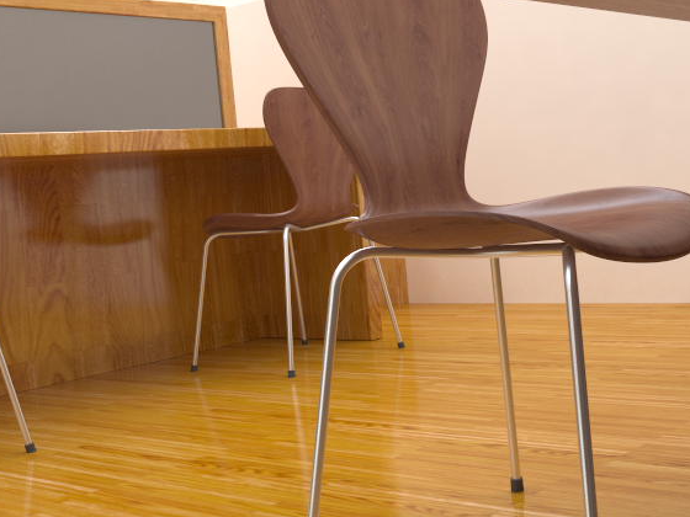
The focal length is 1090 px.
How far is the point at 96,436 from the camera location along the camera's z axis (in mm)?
2132

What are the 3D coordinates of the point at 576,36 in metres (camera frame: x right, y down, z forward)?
(0.72, -0.70, 3.38)

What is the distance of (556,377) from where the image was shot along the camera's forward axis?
7.42ft

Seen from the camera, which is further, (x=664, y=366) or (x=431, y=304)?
(x=431, y=304)

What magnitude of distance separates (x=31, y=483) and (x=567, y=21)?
90.0 inches

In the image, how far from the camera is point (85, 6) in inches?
118

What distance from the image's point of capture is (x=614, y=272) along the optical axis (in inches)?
133

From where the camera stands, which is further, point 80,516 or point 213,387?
point 213,387

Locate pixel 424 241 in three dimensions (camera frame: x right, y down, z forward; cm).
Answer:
(8, -2, 108)

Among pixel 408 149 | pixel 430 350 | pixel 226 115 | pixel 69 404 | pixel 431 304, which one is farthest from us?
pixel 431 304

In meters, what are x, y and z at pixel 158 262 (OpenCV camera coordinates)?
(-0.52, 0.01, 3.10)

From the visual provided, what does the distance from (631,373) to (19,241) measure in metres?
1.54

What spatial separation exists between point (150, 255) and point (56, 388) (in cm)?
48

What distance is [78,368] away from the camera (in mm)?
2900

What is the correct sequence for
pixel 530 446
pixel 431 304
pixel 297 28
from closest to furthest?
pixel 297 28, pixel 530 446, pixel 431 304

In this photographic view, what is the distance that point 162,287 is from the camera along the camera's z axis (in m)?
3.10

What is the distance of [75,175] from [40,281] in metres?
0.30

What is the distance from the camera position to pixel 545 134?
3498 mm

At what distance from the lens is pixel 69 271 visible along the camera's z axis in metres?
2.89

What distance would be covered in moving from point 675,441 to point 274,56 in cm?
296

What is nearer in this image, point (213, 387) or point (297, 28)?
point (297, 28)

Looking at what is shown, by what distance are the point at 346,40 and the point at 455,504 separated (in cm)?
63

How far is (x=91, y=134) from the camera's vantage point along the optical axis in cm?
241
